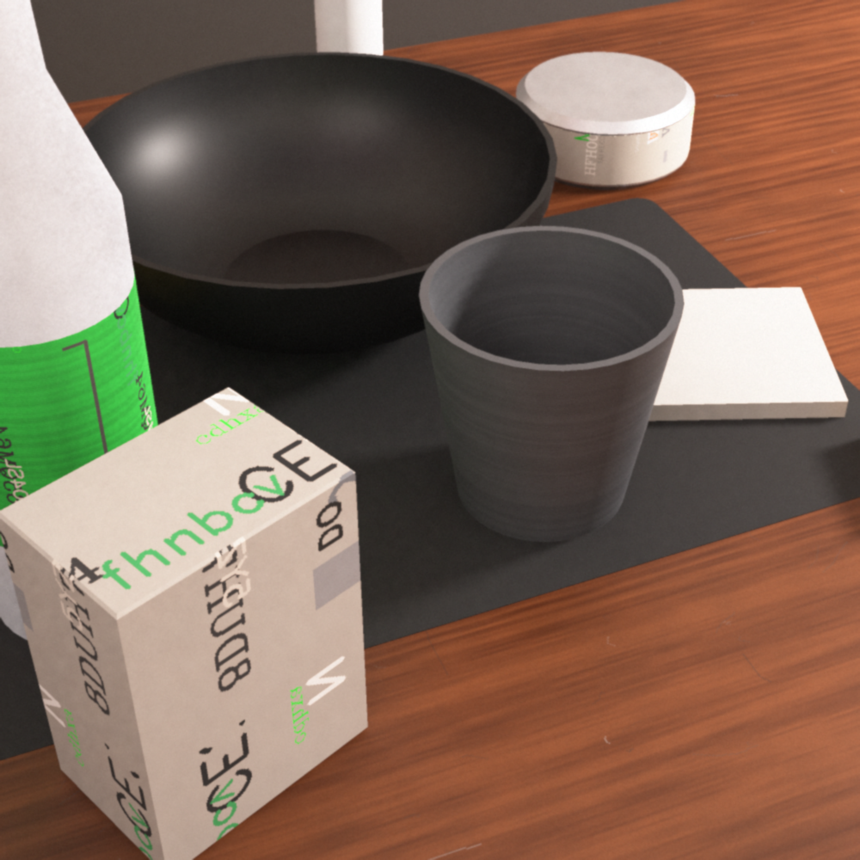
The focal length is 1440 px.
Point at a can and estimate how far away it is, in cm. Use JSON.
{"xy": [611, 118], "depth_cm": 66.1}
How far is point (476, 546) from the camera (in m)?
0.487
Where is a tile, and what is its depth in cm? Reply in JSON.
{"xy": [748, 359], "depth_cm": 55.8}
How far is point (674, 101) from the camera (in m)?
0.674
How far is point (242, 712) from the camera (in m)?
0.376
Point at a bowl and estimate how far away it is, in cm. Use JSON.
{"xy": [314, 192], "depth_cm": 65.7}
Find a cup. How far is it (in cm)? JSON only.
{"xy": [547, 418], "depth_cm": 44.4}
